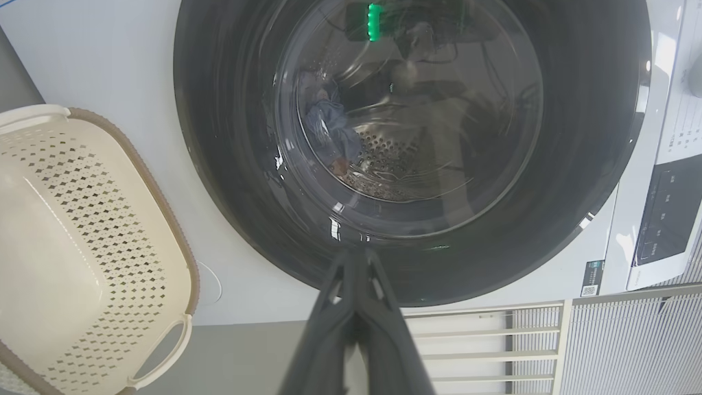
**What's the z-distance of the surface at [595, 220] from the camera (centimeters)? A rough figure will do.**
That's 40 cm.

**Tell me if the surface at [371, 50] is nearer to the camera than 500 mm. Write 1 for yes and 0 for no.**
1

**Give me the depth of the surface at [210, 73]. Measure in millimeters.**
Close to 352 mm.

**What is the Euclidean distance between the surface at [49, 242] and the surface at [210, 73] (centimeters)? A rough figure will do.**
~32 cm

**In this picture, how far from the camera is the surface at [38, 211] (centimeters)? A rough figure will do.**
Approximately 42 cm.

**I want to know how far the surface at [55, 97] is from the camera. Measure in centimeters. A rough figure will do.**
The camera is 42 cm from the surface at [55, 97].

